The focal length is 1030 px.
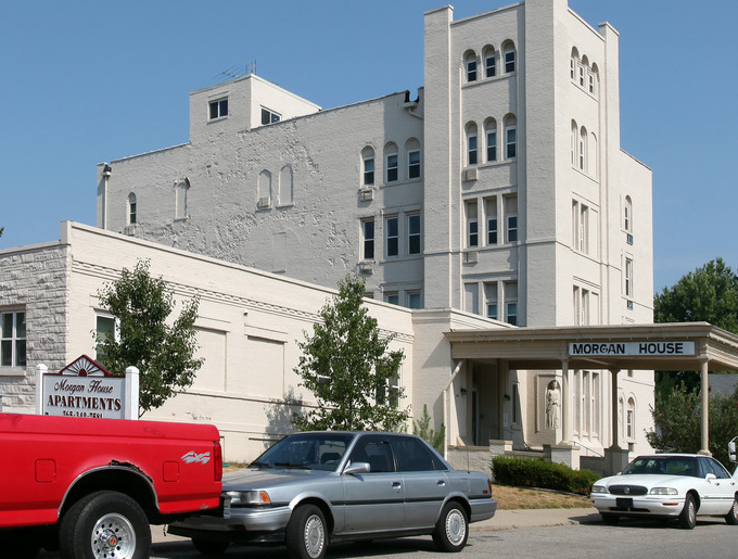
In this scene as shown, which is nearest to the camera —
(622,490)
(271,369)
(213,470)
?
(213,470)

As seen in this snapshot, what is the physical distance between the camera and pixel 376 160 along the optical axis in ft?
152

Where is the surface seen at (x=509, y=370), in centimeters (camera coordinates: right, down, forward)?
(549, 356, 4063)

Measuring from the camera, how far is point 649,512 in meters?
20.4

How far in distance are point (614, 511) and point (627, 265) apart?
107ft

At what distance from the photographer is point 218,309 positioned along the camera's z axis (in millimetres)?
27658

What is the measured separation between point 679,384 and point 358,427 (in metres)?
54.2

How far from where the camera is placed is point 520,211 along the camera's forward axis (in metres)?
41.8

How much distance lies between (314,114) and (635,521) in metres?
30.0

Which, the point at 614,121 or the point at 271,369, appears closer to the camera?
the point at 271,369

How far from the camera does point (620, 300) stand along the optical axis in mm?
47408

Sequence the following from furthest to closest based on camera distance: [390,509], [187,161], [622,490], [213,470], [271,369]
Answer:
[187,161] > [271,369] > [622,490] > [390,509] > [213,470]

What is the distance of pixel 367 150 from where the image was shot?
154ft

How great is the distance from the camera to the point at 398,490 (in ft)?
43.8

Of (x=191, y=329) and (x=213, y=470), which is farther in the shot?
(x=191, y=329)

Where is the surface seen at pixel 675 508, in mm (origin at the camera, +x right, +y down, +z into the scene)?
(5965, 4453, 20373)

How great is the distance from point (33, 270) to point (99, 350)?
3.20m

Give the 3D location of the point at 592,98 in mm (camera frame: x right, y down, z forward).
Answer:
(9803, -7971, 45384)

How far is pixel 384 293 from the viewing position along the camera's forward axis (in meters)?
45.7

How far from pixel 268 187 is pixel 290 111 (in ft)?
19.8

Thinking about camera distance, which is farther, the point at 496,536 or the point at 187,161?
the point at 187,161

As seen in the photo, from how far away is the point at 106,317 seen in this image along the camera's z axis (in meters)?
24.3

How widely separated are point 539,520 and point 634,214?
34895 mm
